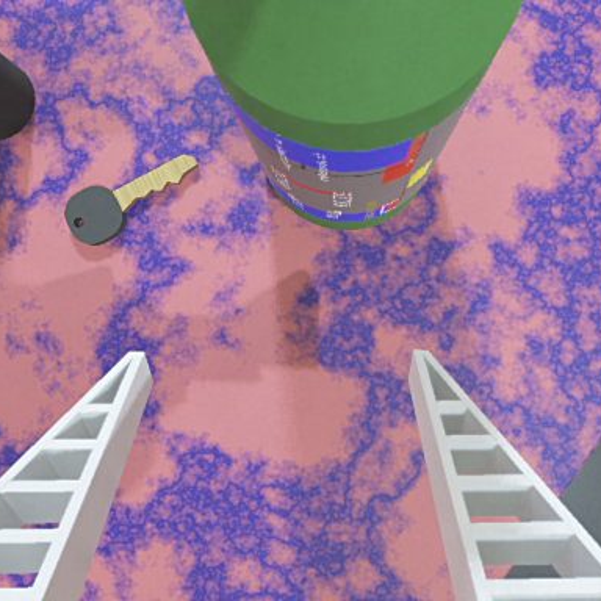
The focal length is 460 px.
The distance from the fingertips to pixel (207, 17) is 77 millimeters.
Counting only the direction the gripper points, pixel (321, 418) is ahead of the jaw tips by 24 millimeters.
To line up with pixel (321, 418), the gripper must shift right.
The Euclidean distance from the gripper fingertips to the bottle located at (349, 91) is 68 millimeters.
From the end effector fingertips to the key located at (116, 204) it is 102 millimeters.
